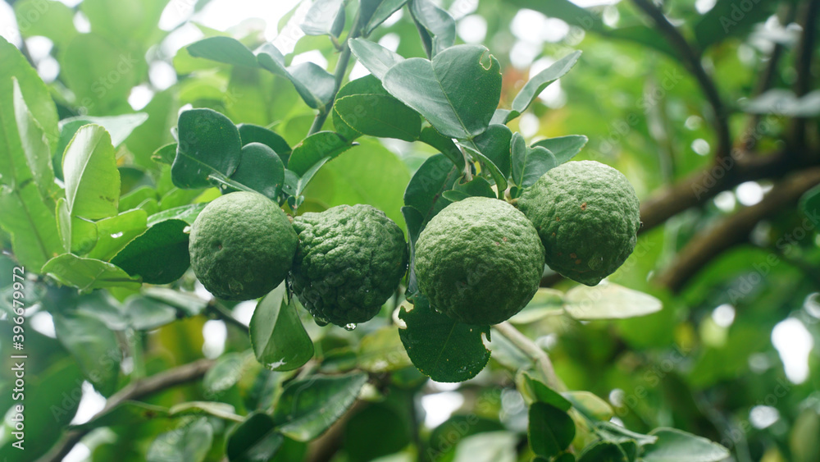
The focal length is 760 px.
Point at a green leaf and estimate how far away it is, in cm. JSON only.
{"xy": [33, 147], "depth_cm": 37.5}
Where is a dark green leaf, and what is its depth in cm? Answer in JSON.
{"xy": [450, 89], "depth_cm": 33.1}
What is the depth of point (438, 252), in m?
0.305
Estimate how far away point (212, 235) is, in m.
0.318
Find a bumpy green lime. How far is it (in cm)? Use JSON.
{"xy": [479, 261], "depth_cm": 30.0}
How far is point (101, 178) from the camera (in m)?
0.358
